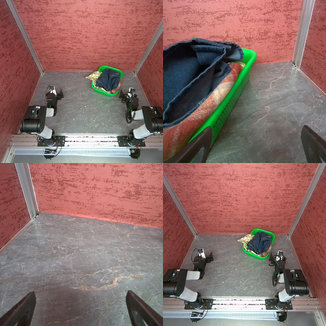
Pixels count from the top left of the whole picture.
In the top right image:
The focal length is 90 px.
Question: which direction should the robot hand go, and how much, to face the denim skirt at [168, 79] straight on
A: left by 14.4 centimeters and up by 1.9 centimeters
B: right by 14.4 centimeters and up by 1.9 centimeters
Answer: A

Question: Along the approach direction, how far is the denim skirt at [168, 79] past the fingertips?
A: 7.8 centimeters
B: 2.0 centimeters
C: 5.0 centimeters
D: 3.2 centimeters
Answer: A

